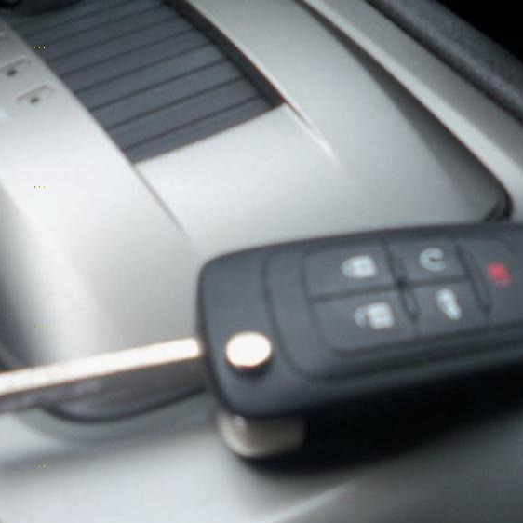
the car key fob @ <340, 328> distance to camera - 24.9 cm
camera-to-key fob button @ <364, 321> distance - 25.0 cm
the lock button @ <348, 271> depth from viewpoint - 25.7 cm
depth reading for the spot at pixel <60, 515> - 25.3 cm
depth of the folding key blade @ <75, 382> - 24.9 cm
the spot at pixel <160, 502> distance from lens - 25.5 cm
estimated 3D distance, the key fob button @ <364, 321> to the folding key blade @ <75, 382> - 5.4 cm
